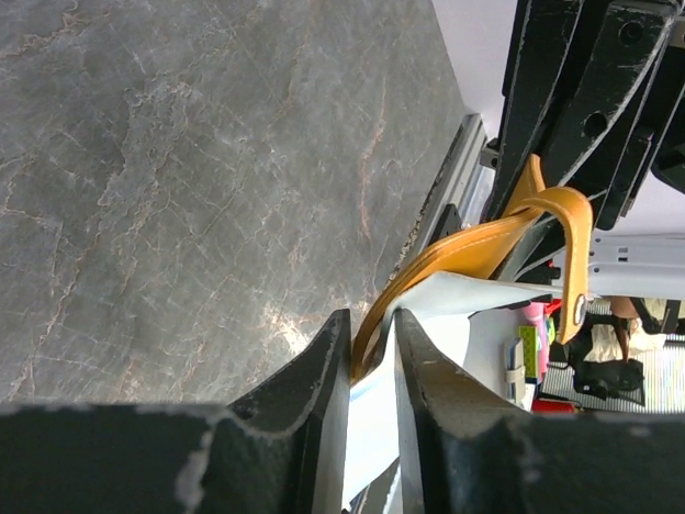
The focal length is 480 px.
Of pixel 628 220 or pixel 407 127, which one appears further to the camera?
pixel 628 220

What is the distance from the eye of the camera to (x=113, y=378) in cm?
26.2

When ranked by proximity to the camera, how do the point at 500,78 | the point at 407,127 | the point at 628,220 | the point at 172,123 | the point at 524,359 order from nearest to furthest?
the point at 172,123
the point at 407,127
the point at 500,78
the point at 628,220
the point at 524,359

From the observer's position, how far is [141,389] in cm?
27.5

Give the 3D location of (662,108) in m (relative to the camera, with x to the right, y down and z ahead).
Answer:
(0.136, -0.063, 0.191)

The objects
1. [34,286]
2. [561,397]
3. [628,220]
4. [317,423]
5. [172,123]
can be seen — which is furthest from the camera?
[561,397]

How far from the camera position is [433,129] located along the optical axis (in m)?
0.604

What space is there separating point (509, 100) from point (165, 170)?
0.200 meters

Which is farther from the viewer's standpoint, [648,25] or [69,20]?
[69,20]

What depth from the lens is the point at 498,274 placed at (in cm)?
18.0

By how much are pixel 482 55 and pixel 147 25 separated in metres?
0.514

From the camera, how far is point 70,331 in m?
0.246

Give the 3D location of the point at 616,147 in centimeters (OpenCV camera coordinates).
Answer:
(11.7, -4.7, 19.4)

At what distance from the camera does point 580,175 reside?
0.209 meters

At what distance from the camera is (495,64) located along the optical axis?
66.6 cm

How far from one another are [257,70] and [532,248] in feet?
0.808

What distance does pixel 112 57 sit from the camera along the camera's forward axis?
0.266 m

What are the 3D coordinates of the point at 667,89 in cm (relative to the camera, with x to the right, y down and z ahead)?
(13.5, -7.0, 18.6)

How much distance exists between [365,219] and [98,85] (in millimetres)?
263

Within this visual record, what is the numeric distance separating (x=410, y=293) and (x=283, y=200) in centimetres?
24.6

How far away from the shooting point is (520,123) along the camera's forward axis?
0.189 m

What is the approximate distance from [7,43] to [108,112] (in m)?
0.050

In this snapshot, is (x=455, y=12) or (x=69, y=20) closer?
(x=69, y=20)
